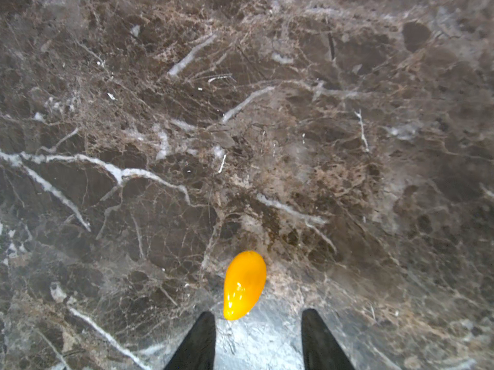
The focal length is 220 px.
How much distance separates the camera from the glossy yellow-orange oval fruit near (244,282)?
13 centimeters
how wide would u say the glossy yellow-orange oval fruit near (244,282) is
2 centimeters
